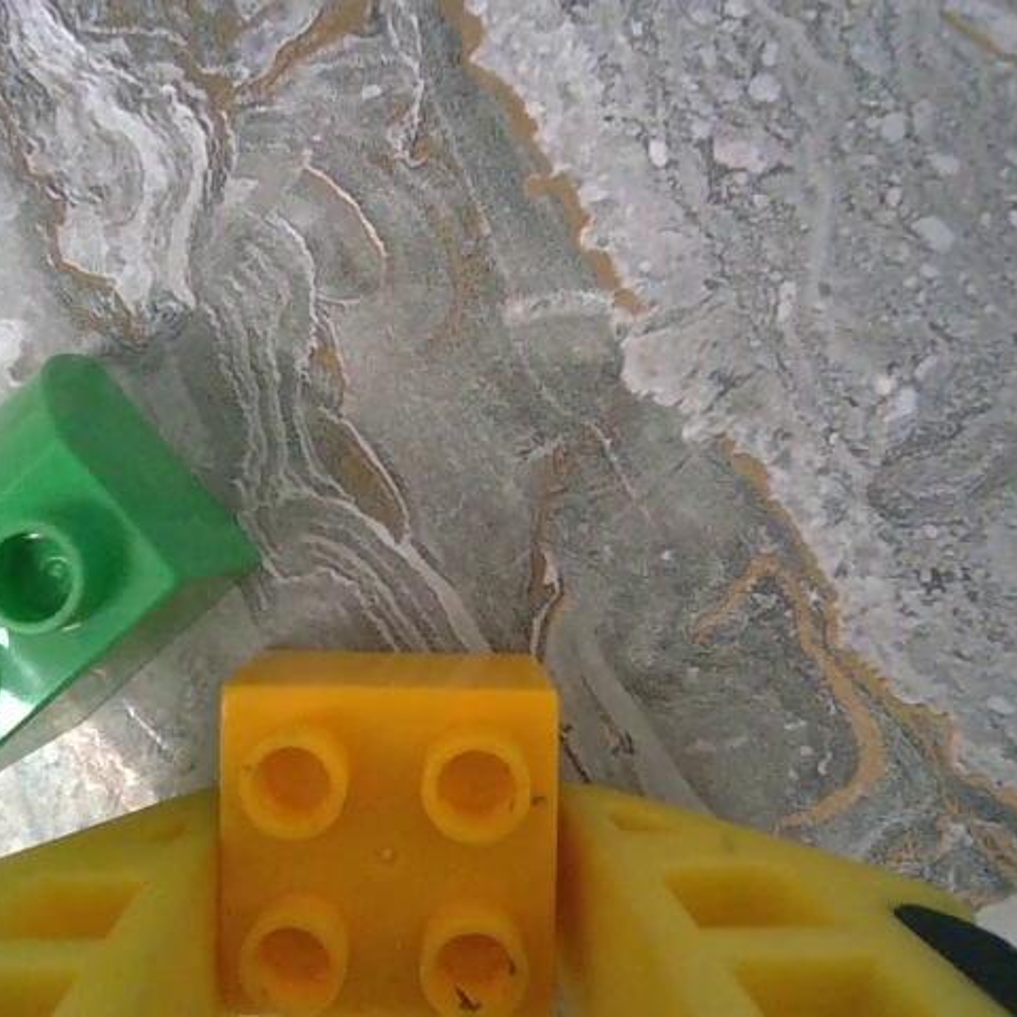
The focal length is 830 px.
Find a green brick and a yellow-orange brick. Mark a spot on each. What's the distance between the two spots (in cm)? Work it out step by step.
Green brick: pixel (13, 577), depth ~ 6.7 cm
Yellow-orange brick: pixel (390, 831), depth ~ 7.7 cm
Difference in the image plane ~ 3.9 cm
Depth difference = 7.7 - 6.7 = 1.0 cm
Total distance = sqrt(difference in the image plane**2 + depth difference**2) = sqrt(3.9**2 + 1.0**2) = 4.0 cm
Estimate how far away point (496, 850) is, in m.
0.076
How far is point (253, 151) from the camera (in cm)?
9.6
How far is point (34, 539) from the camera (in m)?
0.068
